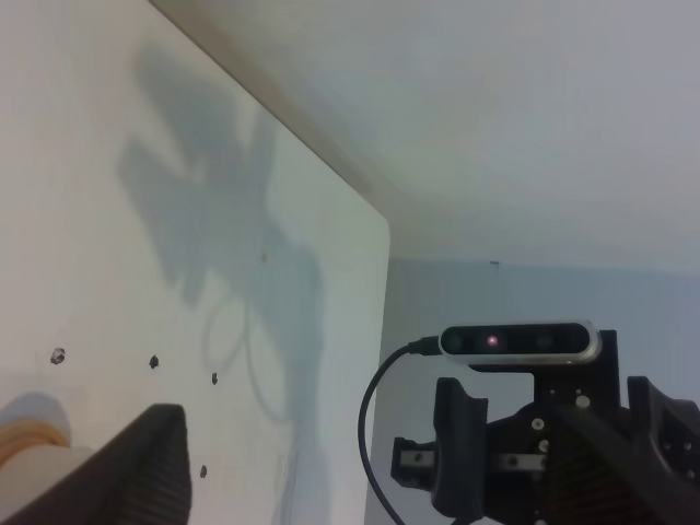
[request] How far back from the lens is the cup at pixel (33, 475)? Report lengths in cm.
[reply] around 27.4 centimeters
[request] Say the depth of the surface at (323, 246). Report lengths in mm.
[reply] around 588 millimeters
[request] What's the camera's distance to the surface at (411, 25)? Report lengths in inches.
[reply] around 16.8 inches
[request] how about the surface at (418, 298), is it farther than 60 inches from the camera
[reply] no
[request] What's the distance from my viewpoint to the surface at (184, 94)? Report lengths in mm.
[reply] around 379 millimeters
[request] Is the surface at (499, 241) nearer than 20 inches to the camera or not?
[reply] no
